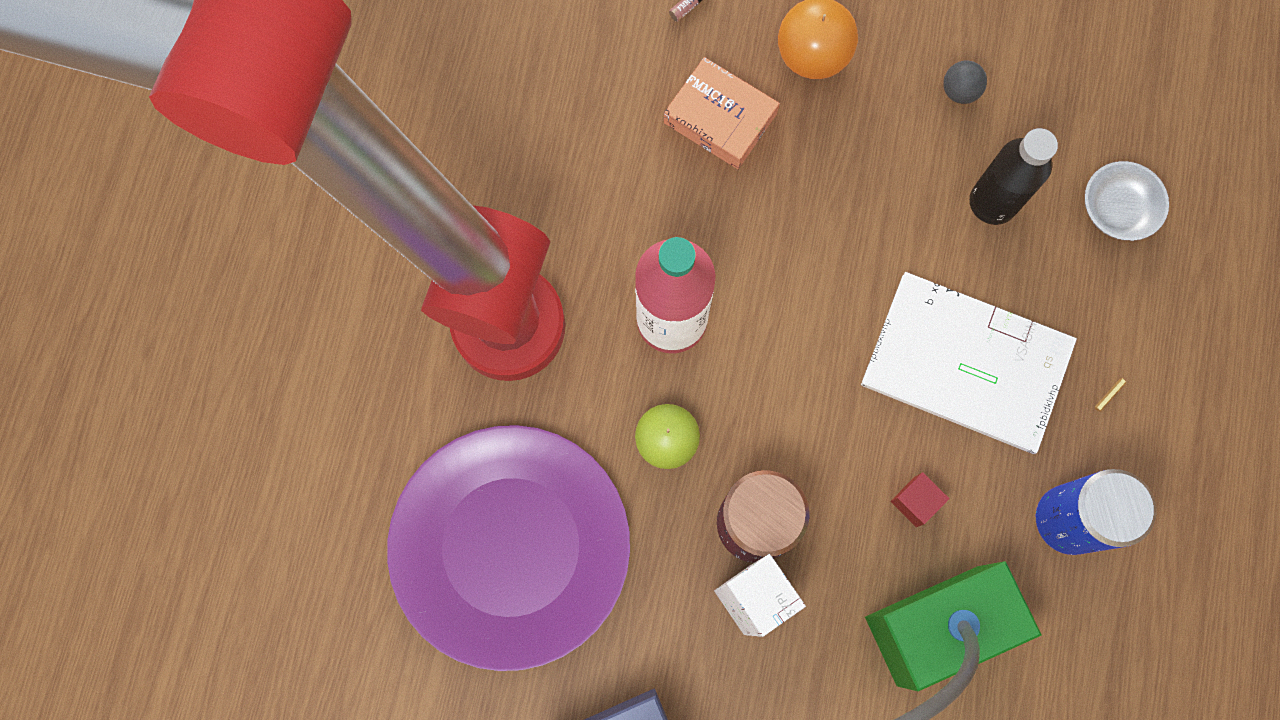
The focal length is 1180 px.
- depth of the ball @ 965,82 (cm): 117
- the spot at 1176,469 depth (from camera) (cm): 113
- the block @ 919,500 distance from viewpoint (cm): 109
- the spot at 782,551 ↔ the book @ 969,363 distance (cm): 29
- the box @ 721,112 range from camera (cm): 118
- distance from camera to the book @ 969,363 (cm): 114
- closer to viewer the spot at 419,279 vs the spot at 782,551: spot at 782,551
